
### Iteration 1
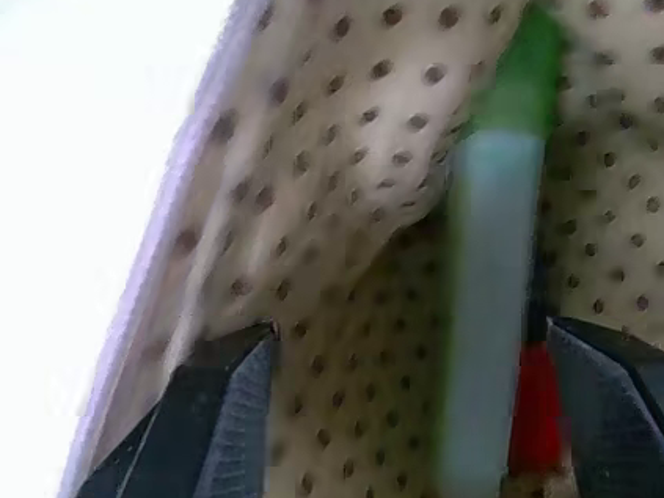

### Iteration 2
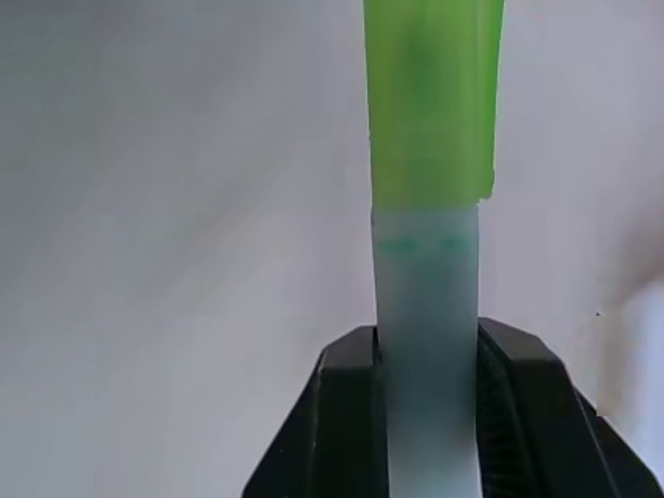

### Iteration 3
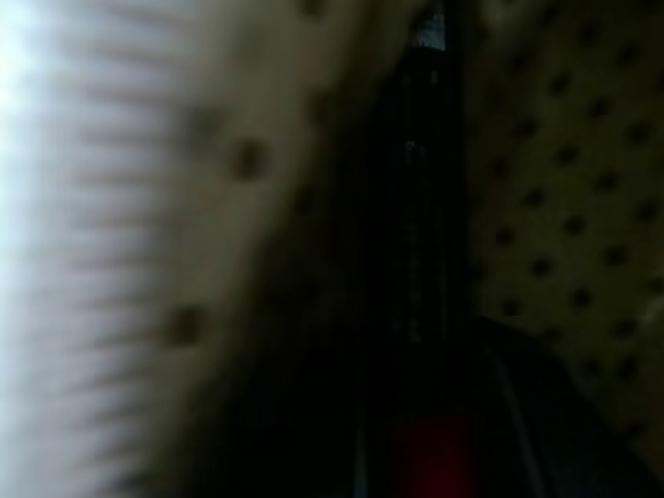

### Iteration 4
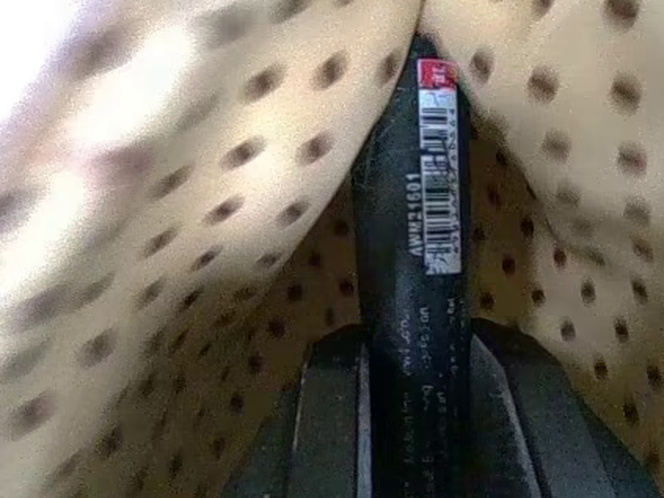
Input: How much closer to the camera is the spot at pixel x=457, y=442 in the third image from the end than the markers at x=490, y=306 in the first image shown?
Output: 1.2 inches
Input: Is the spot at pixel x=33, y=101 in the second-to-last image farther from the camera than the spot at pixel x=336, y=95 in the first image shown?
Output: no
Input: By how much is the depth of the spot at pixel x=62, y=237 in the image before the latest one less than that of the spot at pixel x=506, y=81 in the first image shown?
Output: 1.6 inches
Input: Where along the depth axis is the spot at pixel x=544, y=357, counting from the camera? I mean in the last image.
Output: 3.1 inches
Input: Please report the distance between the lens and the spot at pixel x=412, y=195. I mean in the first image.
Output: 4.8 inches
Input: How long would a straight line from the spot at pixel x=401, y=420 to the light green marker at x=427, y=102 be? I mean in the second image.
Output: 1.8 inches
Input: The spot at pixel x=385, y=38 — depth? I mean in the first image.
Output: 3.9 inches
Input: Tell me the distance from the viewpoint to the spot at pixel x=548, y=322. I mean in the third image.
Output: 3.7 inches
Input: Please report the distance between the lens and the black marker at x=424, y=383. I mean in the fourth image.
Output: 3.4 inches
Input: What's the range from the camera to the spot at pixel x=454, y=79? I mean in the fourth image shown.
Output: 3.2 inches
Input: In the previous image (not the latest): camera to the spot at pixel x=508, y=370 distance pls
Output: 2.9 inches
